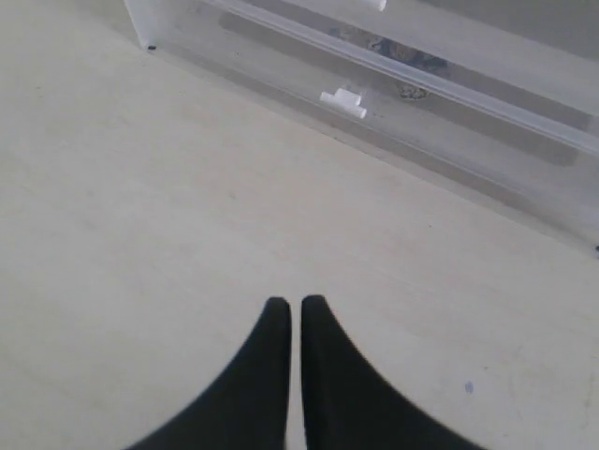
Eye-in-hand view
### Is the arm lined up on the small white tab handle at (x=343, y=100), give or take 0.026 meters? Return a boolean.
false

### Estimate how far from the lens the small white tab handle at (x=343, y=100) is. Use metres.
0.277 meters

